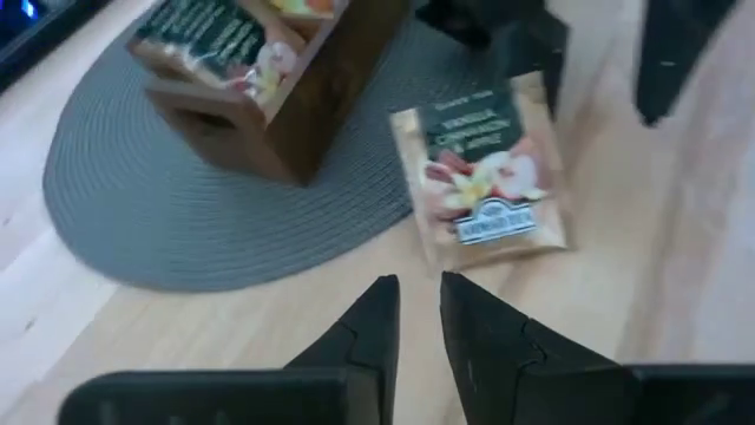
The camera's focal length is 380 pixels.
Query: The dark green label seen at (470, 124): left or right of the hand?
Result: Right for the dark green label seen at (470, 124).
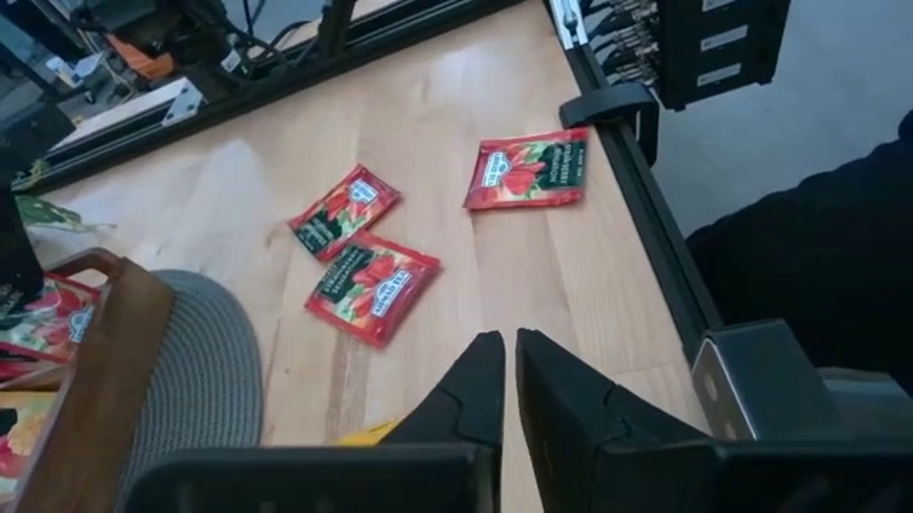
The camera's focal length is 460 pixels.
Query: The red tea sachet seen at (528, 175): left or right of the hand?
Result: Right for the red tea sachet seen at (528, 175).
